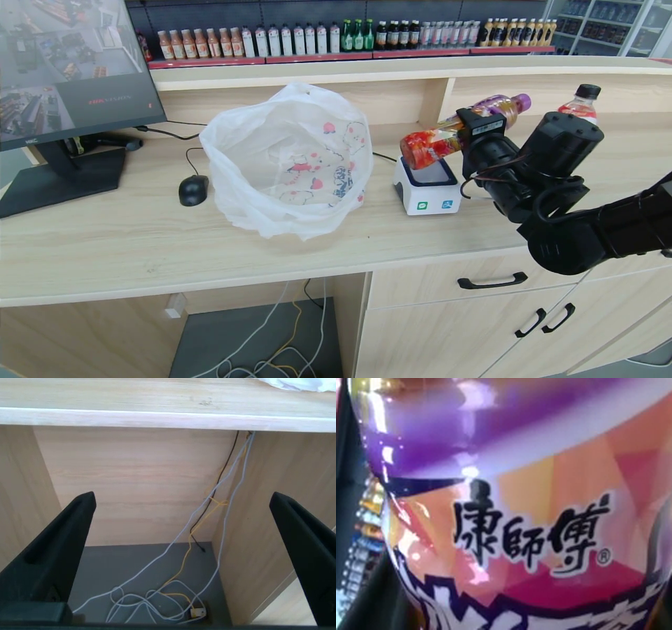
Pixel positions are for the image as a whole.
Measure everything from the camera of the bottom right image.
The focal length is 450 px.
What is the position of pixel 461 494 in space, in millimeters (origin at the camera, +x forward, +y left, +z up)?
(66, 6, 1)

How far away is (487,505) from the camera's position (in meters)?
0.066

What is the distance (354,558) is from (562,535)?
2237 mm

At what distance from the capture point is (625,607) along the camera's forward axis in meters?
0.079

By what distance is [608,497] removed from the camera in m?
0.067

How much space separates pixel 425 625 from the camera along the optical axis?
3.40 inches

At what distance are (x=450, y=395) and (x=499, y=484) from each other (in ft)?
0.046

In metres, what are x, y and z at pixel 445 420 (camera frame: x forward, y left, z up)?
(0.062, 0.008, 0.011)

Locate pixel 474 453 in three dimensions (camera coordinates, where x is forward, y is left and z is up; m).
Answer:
(0.063, 0.004, 0.007)

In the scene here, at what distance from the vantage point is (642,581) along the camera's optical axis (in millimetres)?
77

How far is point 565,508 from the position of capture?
0.218 feet

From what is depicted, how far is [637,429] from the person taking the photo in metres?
0.063

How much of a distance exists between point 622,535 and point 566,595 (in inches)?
0.53

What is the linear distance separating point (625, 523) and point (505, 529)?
0.019 meters

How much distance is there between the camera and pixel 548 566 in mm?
71

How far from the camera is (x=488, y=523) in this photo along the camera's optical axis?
0.068m

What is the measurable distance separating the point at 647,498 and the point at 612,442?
0.012 meters

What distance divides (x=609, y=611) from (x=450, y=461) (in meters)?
0.039
